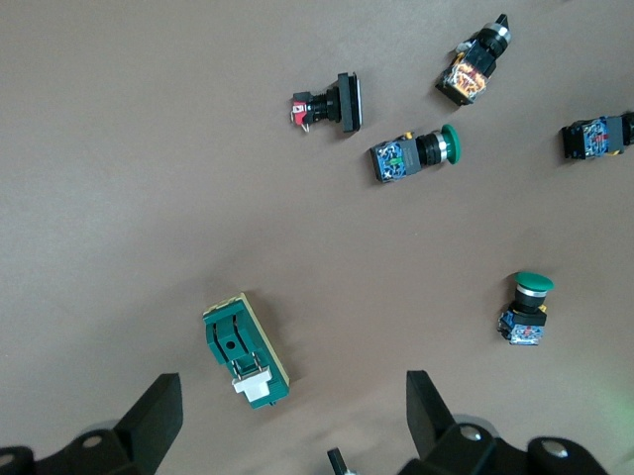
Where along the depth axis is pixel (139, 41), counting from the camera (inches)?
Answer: About 13.2 inches.
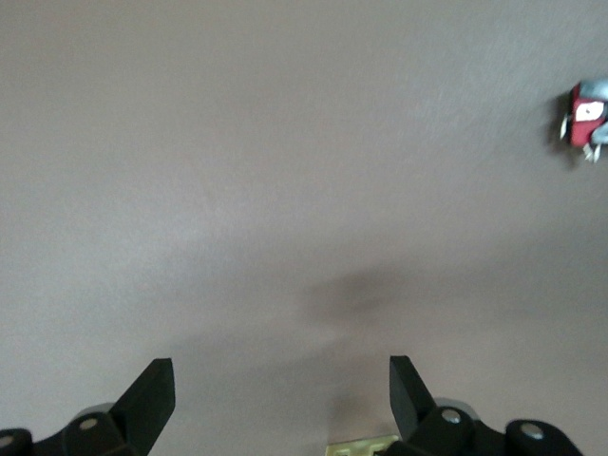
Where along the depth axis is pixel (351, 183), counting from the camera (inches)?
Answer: About 8.0 inches.
